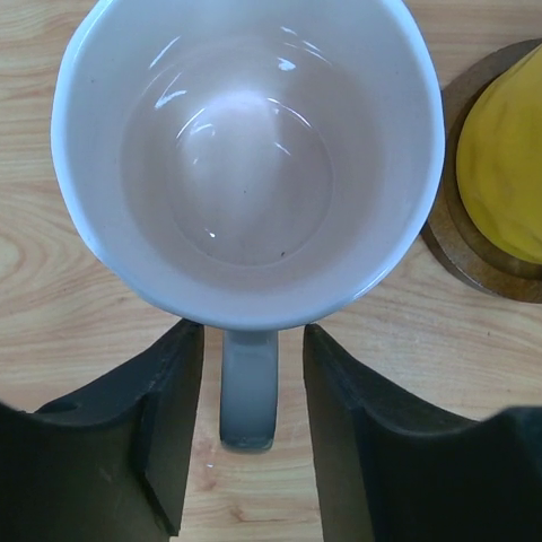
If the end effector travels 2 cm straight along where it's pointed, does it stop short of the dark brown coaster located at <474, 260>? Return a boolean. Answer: True
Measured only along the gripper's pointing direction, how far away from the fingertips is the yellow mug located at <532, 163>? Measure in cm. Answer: ~2.7 cm
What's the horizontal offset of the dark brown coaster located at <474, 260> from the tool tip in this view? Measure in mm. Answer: Right: 92 mm
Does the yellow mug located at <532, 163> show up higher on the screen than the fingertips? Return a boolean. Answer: True
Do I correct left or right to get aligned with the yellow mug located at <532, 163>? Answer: Right
